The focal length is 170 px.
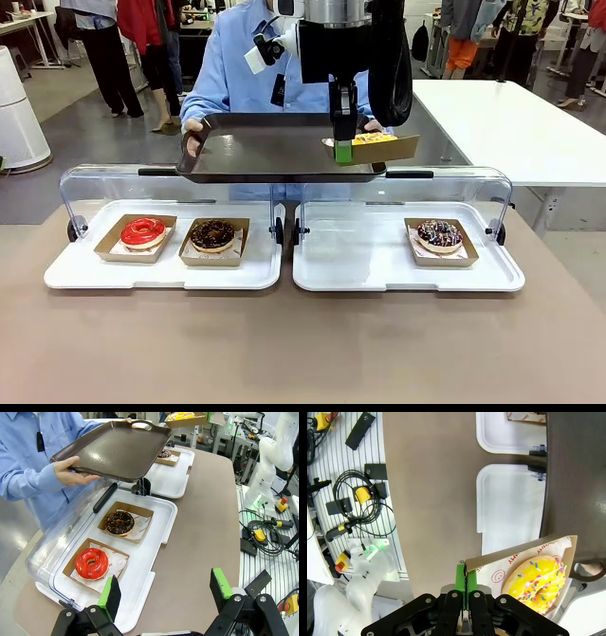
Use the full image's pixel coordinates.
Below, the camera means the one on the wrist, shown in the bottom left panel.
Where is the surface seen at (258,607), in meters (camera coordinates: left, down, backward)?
(-0.066, 0.049, -0.080)

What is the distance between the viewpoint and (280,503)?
0.826 meters

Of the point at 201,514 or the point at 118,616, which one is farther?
the point at 201,514

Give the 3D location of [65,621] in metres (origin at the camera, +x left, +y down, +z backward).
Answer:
(0.051, 0.058, -0.083)

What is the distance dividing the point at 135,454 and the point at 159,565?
33.2cm

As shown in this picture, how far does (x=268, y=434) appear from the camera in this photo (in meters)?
1.663

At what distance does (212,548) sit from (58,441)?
655 millimetres

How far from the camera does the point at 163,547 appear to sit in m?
0.505

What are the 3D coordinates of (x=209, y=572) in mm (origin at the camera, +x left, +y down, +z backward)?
(-173, 134, -455)

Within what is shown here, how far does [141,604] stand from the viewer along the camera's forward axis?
0.371 meters

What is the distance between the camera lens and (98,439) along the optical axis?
1.759 ft

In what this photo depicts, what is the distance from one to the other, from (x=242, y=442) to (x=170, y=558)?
2085mm

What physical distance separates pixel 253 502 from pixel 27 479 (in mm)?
1054

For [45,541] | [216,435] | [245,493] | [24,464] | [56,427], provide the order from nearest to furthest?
[45,541]
[24,464]
[56,427]
[245,493]
[216,435]

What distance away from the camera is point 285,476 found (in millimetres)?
1716

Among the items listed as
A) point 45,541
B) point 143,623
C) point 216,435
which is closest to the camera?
point 45,541

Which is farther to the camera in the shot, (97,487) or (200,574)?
(200,574)

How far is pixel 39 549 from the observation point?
11.21 inches

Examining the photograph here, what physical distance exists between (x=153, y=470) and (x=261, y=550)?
2.054 feet

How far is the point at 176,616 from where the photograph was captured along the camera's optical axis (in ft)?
1.224

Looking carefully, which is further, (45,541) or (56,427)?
(56,427)

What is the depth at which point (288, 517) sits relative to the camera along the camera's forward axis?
81.2cm

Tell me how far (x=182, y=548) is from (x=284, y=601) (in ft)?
1.629
